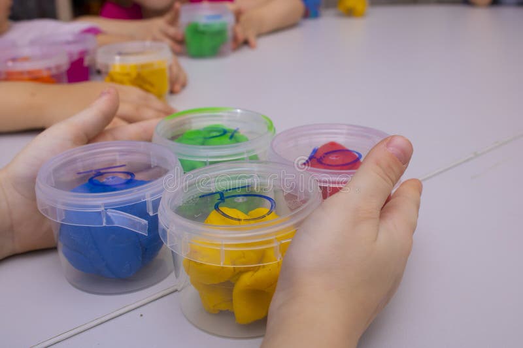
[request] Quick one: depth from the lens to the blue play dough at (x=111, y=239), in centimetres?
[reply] The camera is 34.6cm from the blue play dough at (x=111, y=239).
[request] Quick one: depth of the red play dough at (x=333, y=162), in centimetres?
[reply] The camera is 39.7cm from the red play dough at (x=333, y=162).
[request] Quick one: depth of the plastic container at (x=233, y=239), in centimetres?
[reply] The camera is 30.9cm from the plastic container at (x=233, y=239).
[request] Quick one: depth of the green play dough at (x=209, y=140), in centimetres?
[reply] The camera is 43.1cm from the green play dough at (x=209, y=140).
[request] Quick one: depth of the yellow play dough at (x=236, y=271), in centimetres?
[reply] The camera is 31.9cm from the yellow play dough at (x=236, y=271).
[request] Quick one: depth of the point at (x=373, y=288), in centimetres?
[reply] The camera is 30.8cm from the point at (x=373, y=288).
